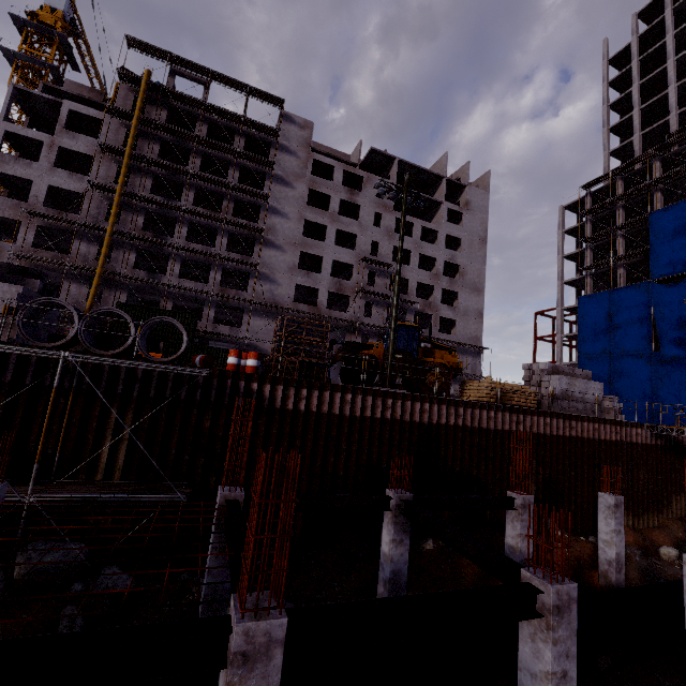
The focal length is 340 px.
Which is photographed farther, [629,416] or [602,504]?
[629,416]

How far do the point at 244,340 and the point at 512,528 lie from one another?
3008 centimetres

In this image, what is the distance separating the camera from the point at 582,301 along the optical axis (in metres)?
44.7

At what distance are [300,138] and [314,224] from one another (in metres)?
10.2

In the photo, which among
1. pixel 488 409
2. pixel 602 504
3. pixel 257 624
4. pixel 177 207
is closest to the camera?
pixel 257 624

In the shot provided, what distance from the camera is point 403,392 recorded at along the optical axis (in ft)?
52.2

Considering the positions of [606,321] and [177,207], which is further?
[606,321]

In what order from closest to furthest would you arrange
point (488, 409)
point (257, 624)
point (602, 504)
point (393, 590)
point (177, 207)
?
point (257, 624) → point (393, 590) → point (602, 504) → point (488, 409) → point (177, 207)

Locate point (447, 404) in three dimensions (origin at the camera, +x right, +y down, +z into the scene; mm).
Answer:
(5099, 3007, 16734)

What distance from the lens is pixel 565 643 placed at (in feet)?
18.3

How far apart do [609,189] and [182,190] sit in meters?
55.2

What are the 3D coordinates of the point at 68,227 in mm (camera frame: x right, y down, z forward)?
(-25512, -10692, 31828)

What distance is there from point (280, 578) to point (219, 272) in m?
35.9

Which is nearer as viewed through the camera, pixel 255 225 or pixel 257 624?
pixel 257 624

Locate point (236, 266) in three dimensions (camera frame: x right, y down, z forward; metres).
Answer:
(-11.53, -8.29, 37.09)

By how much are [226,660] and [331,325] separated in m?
37.0

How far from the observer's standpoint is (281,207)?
3969cm

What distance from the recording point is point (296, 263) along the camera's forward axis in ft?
130

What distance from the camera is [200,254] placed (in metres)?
35.4

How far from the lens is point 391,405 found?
1550cm

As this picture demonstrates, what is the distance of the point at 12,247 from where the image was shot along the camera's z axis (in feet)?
98.9

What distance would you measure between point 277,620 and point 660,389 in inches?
1815

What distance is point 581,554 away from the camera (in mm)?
15148
